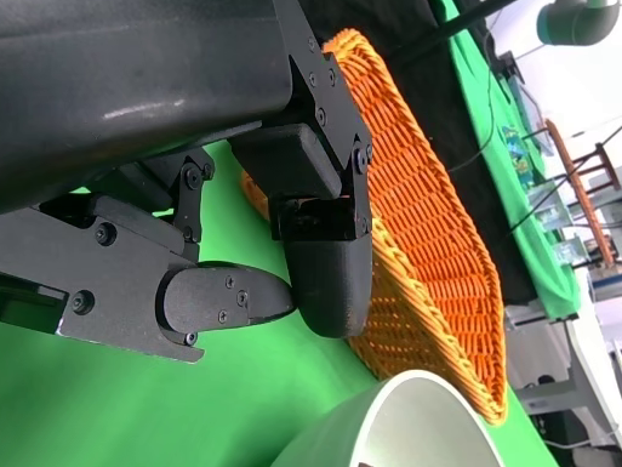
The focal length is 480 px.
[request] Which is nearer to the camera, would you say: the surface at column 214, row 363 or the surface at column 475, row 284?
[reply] The surface at column 214, row 363 sits closer.
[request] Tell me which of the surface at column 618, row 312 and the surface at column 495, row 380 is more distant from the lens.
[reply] The surface at column 618, row 312, it's more distant.
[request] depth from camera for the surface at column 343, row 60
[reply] Its depth is about 0.402 metres.
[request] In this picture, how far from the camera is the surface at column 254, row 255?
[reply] 0.325 metres, roughly.
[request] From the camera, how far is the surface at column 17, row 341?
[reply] 0.185 metres, roughly.
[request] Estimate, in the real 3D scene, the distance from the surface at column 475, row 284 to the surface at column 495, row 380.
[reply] My estimate is 0.116 metres.
